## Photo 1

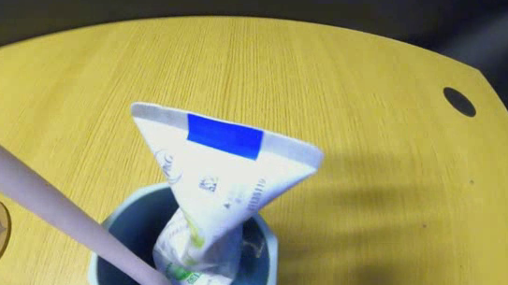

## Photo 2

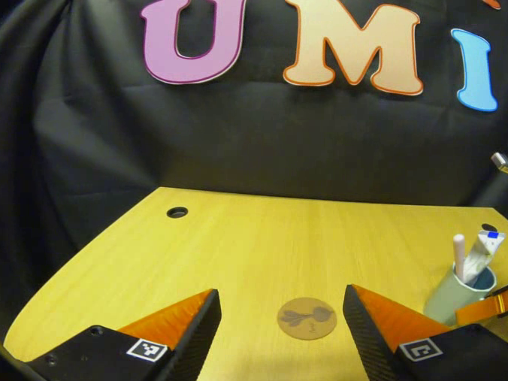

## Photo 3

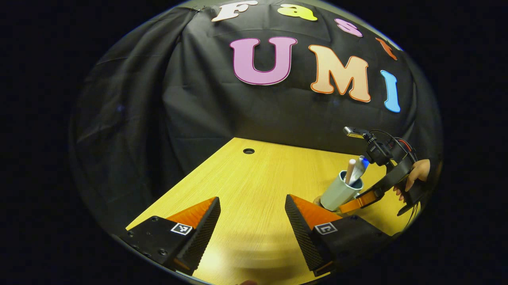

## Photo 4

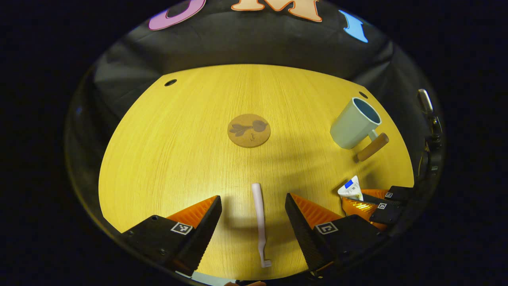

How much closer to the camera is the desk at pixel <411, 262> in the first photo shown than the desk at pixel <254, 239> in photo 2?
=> 28.9 centimetres.
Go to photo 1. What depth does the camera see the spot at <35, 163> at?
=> About 21.8 centimetres.
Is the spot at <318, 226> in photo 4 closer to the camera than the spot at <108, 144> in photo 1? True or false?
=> True.
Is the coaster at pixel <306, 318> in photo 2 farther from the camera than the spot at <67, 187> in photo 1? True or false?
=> True.
